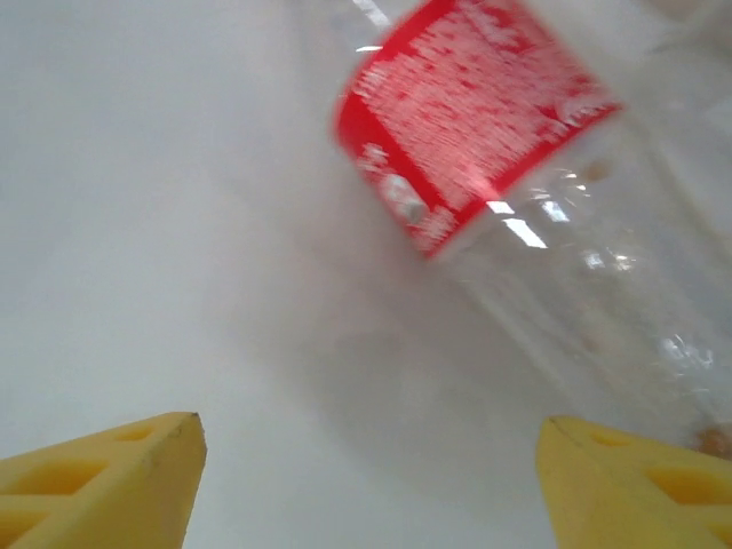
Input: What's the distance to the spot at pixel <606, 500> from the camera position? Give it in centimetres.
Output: Roughly 6.7 centimetres.
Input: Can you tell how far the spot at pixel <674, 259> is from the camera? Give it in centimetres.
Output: Its depth is about 15.2 centimetres.
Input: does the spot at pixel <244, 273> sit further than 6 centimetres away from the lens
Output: Yes.
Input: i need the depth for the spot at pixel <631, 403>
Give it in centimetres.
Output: About 14.2 centimetres from the camera.
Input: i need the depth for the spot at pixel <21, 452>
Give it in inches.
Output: Maybe 5.4 inches.
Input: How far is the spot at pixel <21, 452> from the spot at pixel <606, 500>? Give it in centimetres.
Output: It's about 15.9 centimetres.
